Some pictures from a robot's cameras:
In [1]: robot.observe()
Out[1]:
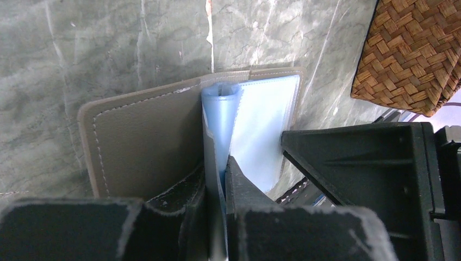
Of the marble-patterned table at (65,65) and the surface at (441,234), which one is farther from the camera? The surface at (441,234).
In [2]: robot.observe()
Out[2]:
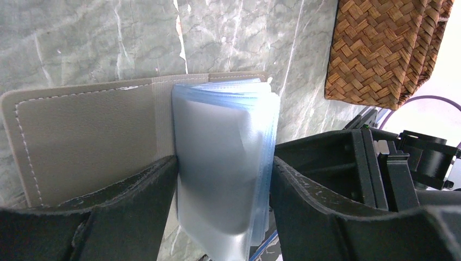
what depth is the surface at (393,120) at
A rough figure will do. 26 inches.
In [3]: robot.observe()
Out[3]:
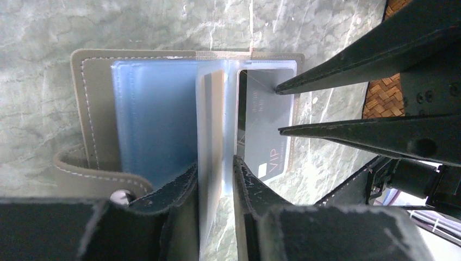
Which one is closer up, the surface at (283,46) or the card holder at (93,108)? The card holder at (93,108).
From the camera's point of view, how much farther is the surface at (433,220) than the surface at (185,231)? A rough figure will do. 22 inches.
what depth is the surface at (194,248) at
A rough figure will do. 4 inches.
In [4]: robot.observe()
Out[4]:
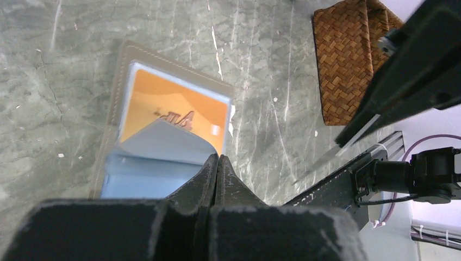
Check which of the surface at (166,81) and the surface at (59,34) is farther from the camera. The surface at (166,81).
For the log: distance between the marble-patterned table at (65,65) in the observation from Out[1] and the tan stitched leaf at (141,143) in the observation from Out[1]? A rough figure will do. 2 inches.
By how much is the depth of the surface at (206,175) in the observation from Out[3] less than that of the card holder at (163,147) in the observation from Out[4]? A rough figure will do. 3 inches.
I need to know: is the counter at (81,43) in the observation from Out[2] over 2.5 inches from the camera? Yes.
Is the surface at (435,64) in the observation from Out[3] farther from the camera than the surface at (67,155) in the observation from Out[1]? Yes.
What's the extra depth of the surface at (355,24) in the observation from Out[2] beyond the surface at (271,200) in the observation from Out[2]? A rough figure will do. 4 inches.
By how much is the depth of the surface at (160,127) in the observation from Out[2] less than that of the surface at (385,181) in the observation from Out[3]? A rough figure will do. 11 inches.
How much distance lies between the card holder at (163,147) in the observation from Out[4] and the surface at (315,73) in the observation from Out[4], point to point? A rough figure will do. 11 inches.
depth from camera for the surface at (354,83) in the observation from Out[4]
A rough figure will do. 13 inches.
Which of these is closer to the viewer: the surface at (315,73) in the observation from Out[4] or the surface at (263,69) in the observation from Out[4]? The surface at (263,69) in the observation from Out[4].
